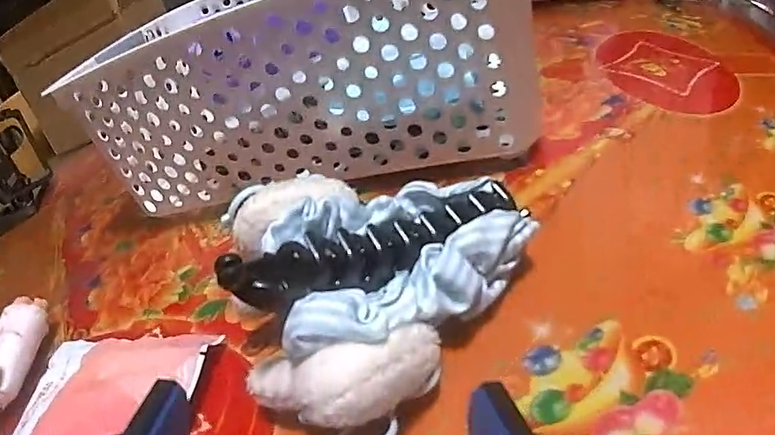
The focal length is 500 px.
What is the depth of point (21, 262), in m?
0.404
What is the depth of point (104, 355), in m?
0.234
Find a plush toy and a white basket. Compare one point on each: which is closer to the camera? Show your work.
Plush toy: at (359, 349), depth ≈ 14.5 cm
White basket: at (334, 81), depth ≈ 23.9 cm
Compare the depths: 14.5 < 23.9
Answer: plush toy
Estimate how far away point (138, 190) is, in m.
0.327
